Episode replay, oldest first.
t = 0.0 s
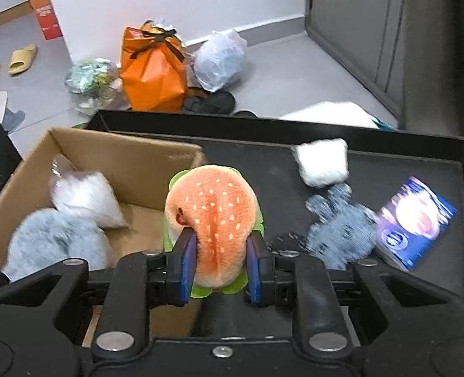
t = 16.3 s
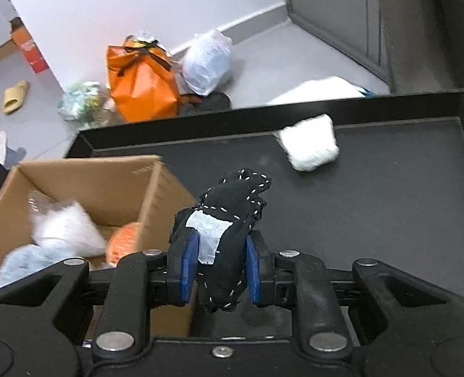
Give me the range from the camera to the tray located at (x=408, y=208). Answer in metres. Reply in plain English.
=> From where the picture was taken, the tray located at (x=408, y=208) is about 0.263 meters away.
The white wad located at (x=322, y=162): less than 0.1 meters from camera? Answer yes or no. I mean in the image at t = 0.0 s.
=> No.
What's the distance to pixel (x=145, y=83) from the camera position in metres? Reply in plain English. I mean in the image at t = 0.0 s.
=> Pixel (x=145, y=83) appears at a camera distance of 1.026 meters.
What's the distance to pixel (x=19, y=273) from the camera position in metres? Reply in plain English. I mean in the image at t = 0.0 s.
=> Pixel (x=19, y=273) is at a depth of 0.237 meters.
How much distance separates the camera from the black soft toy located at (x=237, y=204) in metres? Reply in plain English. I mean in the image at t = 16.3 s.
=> The depth at the black soft toy located at (x=237, y=204) is 0.144 meters.
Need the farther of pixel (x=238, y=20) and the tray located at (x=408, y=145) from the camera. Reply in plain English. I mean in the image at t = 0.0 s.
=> Of pixel (x=238, y=20) and the tray located at (x=408, y=145), the one farther from the camera is pixel (x=238, y=20).
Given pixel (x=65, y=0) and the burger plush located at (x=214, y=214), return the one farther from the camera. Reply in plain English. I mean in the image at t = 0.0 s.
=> Measured from the camera, the farther of pixel (x=65, y=0) and the burger plush located at (x=214, y=214) is pixel (x=65, y=0).
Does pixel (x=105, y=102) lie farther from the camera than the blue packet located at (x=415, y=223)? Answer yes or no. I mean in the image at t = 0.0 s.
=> Yes.
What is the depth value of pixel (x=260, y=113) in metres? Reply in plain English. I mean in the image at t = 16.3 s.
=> The range from the camera to pixel (x=260, y=113) is 0.329 meters.
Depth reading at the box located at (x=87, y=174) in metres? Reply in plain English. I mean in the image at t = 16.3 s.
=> The image puts the box located at (x=87, y=174) at a depth of 0.268 meters.
